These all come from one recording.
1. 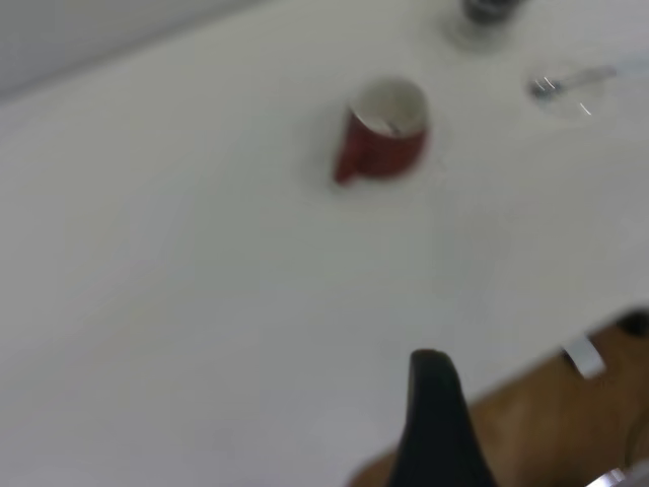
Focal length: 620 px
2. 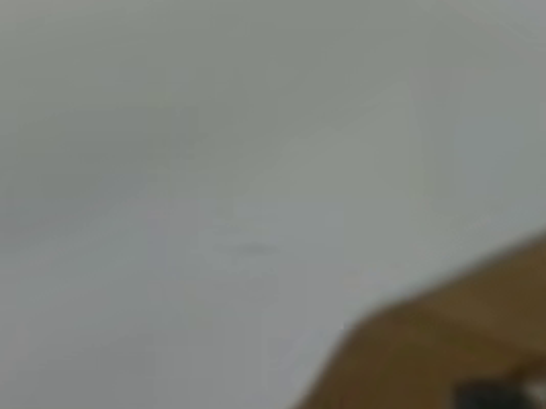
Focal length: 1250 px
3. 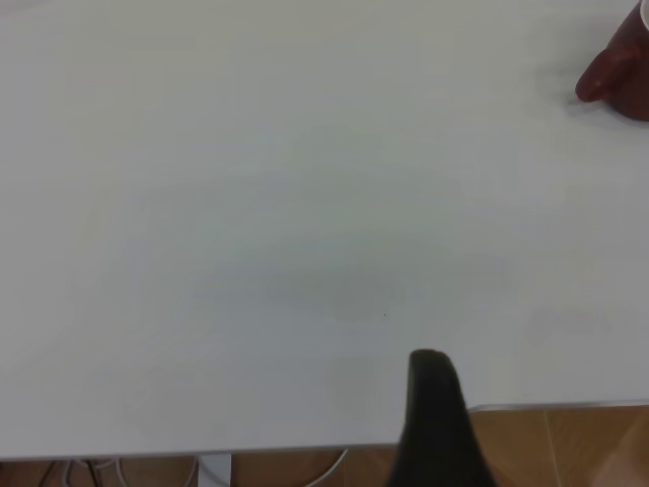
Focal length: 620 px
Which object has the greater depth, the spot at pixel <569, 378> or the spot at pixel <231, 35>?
The spot at pixel <231, 35>.
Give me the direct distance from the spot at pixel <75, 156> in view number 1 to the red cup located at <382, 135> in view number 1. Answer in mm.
336 millimetres.
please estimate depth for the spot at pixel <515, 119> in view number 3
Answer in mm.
559 millimetres.
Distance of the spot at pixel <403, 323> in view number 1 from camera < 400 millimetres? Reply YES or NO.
NO.
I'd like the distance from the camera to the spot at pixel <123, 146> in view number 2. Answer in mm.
454 millimetres.
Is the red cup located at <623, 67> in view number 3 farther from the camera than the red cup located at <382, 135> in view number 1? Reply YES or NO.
NO.
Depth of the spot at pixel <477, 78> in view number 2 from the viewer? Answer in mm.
461 millimetres.
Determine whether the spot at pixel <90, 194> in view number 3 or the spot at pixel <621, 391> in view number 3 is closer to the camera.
The spot at pixel <621, 391> in view number 3.
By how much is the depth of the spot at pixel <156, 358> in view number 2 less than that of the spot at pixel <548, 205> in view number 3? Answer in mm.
82 millimetres.
